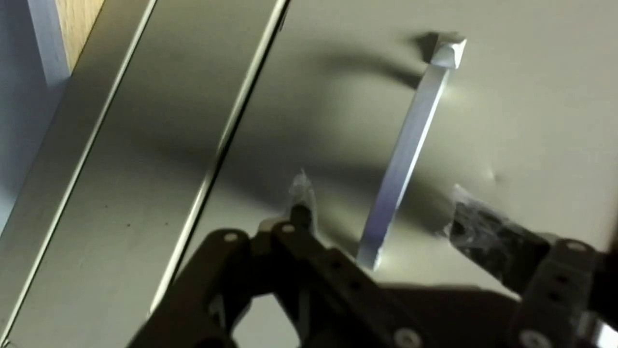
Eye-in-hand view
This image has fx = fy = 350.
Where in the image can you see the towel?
Not found.
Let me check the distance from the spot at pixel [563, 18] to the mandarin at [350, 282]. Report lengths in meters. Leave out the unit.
No mandarin in this image.
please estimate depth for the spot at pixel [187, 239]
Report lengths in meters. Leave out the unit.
0.196
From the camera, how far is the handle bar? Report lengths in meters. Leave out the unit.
0.140
